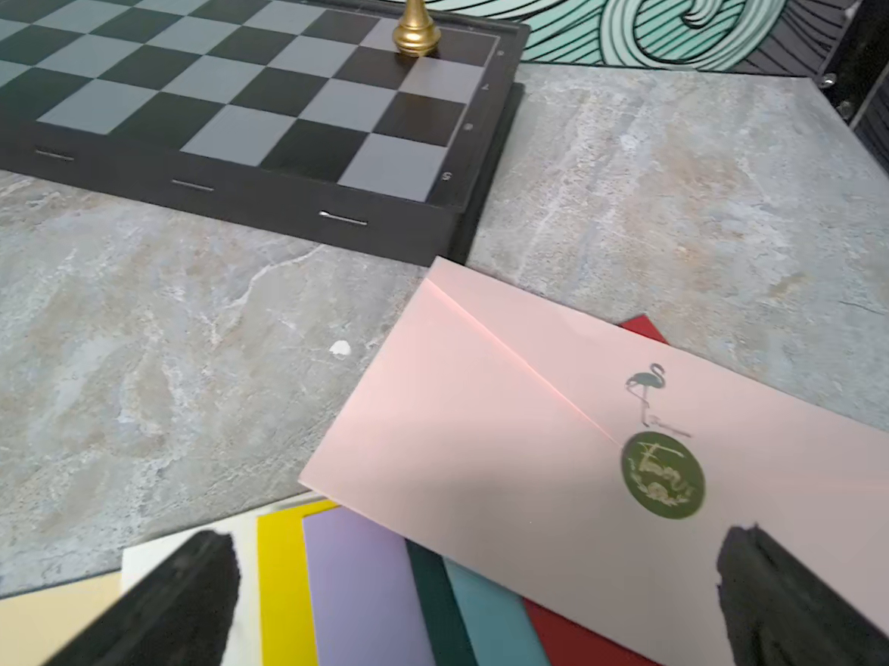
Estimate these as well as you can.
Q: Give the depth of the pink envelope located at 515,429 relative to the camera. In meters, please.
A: 0.187 metres
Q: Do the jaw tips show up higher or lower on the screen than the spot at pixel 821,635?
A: higher
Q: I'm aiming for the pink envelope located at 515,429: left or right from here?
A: right
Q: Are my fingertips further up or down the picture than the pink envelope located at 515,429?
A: down
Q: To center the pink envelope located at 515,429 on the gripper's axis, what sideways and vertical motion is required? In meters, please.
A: right by 0.016 metres, down by 0.046 metres
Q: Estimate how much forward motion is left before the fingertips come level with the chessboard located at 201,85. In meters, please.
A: 0.231 metres
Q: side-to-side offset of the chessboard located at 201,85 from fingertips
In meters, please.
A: left by 0.151 metres
